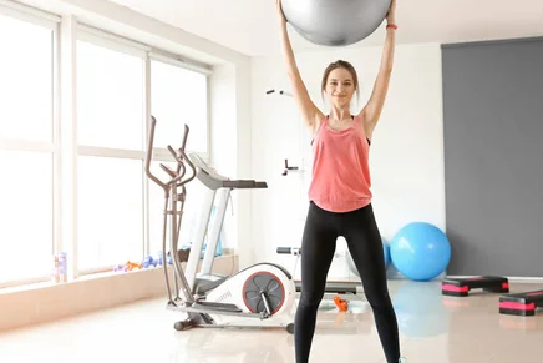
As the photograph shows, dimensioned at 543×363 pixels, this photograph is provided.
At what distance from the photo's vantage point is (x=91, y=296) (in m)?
5.65

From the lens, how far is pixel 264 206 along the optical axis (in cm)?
821

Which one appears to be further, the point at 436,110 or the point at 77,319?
the point at 436,110

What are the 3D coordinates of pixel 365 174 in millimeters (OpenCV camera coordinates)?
(368, -30, 2874)

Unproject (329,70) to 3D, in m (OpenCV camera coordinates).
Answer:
(0.23, -0.45, 2.96)

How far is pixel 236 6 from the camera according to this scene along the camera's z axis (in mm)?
6045

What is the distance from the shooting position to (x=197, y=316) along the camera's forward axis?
4.72 metres

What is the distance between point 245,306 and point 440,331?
1208mm

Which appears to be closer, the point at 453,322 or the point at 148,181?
the point at 453,322

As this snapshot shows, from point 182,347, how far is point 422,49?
15.6ft

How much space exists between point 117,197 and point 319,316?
92.3 inches

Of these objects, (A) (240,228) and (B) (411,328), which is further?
(A) (240,228)

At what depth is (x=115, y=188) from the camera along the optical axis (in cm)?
652

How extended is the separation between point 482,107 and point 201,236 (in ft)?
13.1

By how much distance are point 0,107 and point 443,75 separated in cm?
449

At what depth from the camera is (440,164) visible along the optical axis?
763 centimetres

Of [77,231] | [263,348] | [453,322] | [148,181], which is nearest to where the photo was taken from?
[263,348]

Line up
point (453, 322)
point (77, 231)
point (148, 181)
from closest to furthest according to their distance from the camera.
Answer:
point (453, 322) → point (77, 231) → point (148, 181)

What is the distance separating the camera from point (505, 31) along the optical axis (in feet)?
23.5

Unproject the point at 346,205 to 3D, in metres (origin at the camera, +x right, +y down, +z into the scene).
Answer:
(0.29, 0.09, 2.81)

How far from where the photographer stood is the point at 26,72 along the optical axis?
5.50 metres

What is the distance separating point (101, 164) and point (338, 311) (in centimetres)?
244

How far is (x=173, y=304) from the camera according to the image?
15.3 feet
